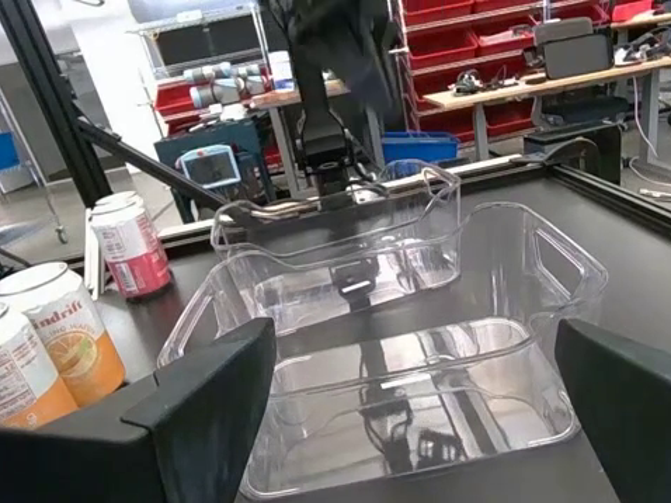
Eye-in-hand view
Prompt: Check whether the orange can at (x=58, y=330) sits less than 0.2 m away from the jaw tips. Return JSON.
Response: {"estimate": false}

